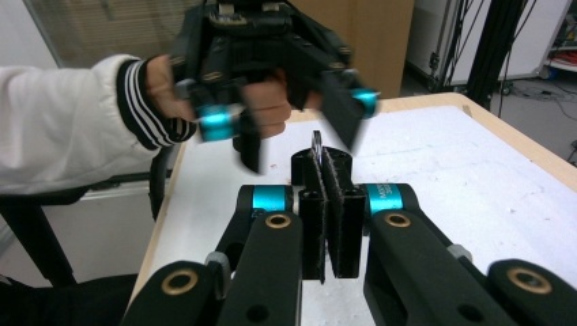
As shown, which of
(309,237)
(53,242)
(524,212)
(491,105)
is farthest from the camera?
(491,105)

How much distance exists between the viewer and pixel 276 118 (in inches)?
9.24

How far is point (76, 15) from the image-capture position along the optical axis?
65.69 inches

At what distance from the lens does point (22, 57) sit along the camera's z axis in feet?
4.823

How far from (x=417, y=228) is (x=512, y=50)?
254.6 centimetres

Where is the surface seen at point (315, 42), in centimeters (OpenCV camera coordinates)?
(1.6, -7.3, 18.0)

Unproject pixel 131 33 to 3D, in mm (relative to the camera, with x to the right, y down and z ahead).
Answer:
(-947, -780, 1769)

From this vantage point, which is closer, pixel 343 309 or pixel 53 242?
pixel 343 309

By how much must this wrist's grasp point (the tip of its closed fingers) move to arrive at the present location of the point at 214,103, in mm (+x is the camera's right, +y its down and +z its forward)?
(-43, -33, 23)

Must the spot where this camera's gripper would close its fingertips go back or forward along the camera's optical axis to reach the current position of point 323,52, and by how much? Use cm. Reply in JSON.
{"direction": "forward", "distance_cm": 5.7}

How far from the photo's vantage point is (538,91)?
2.083m

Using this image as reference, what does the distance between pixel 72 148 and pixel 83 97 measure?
0.057m

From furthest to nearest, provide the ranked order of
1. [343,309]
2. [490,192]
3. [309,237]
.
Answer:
[490,192] > [343,309] > [309,237]

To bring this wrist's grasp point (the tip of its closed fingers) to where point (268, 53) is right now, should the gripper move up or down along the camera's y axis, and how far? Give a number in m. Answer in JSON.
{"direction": "up", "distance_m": 0.075}

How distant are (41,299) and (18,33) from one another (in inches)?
64.88

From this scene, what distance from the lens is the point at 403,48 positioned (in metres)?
1.841

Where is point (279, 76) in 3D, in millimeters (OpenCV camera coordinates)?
(-7, -63, 219)

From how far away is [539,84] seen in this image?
216.0 centimetres

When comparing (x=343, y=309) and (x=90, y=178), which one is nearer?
(x=343, y=309)

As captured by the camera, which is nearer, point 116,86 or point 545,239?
point 116,86

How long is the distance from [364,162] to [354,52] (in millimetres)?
1583

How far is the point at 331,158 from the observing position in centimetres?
9.9

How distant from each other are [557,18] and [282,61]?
8.529 feet

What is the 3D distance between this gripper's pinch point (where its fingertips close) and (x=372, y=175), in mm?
317

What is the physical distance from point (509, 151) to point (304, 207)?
48.0cm

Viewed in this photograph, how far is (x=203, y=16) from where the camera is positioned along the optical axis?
0.177 meters

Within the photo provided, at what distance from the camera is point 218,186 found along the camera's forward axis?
0.415 metres
